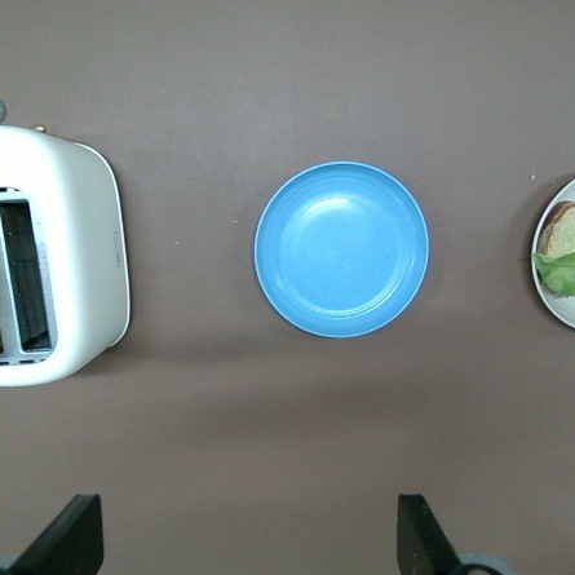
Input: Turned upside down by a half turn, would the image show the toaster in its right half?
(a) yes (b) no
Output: (a) yes
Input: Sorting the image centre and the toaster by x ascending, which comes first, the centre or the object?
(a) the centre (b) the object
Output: (b) the object
